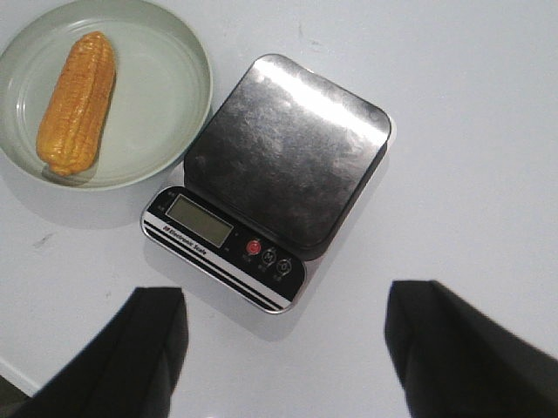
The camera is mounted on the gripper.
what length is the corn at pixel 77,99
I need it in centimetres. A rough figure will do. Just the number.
13

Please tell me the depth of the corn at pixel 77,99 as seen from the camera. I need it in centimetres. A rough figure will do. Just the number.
36

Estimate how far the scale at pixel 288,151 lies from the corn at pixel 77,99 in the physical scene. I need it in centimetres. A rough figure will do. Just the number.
18

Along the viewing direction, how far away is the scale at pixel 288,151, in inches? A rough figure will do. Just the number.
14

